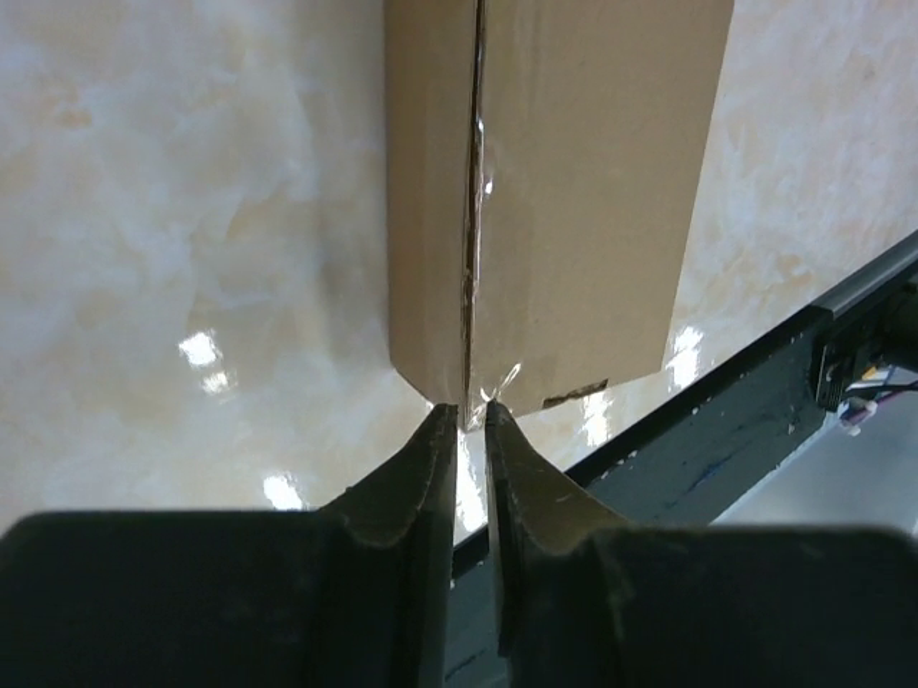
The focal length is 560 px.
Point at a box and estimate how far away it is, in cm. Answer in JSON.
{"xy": [550, 121], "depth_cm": 15.3}
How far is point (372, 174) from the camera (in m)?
0.180
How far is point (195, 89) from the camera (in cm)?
14.5
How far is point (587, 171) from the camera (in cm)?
16.7
